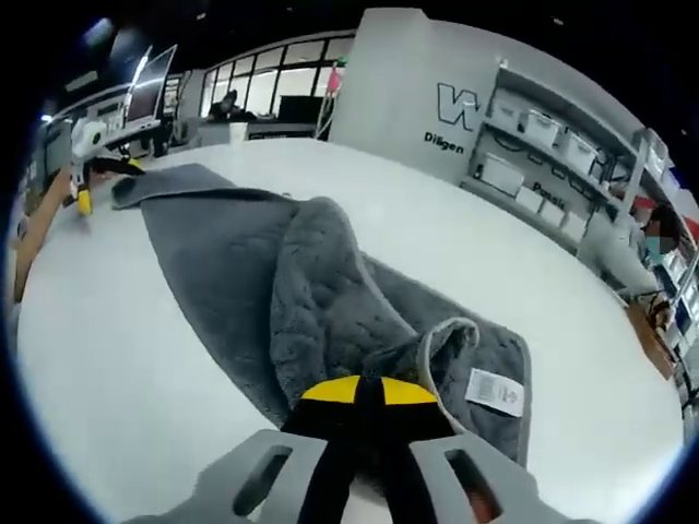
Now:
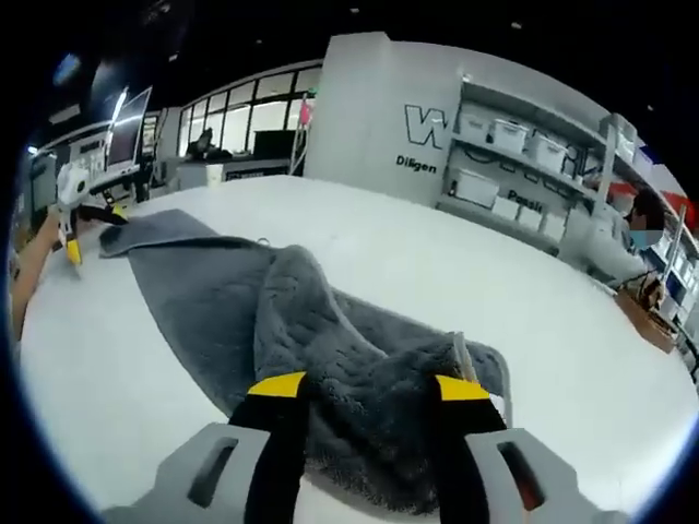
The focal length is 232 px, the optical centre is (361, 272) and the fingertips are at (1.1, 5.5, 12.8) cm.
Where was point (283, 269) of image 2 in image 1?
[308, 222]
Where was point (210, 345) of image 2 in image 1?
[220, 300]
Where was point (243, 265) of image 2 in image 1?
[262, 219]
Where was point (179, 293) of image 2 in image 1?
[192, 245]
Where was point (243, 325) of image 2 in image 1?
[258, 281]
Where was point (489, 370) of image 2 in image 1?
[513, 356]
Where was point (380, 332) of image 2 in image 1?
[406, 302]
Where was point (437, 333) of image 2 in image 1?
[463, 309]
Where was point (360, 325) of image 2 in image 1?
[386, 291]
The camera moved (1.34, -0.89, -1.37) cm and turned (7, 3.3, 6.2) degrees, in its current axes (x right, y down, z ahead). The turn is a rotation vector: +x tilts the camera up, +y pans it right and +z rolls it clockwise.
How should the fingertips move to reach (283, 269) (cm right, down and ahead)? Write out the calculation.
Same point in image 1: (308, 222)
Lens distortion: too large to triangulate
Estimated depth ≈ 18.0 cm
Right of the camera ≈ -6.3 cm
Down from the camera ≈ -0.2 cm
From the fingertips = (right, down, depth) - fingertips = (-6.3, -0.2, 18.0) - (1.1, 5.5, 12.8) = (-7.4, -5.7, 5.2) cm
Would closing now pinch that exact spot? no
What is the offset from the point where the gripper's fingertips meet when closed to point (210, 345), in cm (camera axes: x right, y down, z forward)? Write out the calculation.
Same point in image 1: (220, 300)
Lens distortion: too large to triangulate
Estimated depth ≈ 15.2 cm
Right of the camera ≈ -12.3 cm
Down from the camera ≈ 6.0 cm
From the fingertips = (right, down, depth) - fingertips = (-12.3, 6.0, 15.2) - (1.1, 5.5, 12.8) = (-13.4, 0.5, 2.4) cm
Would closing now pinch that exact spot? no
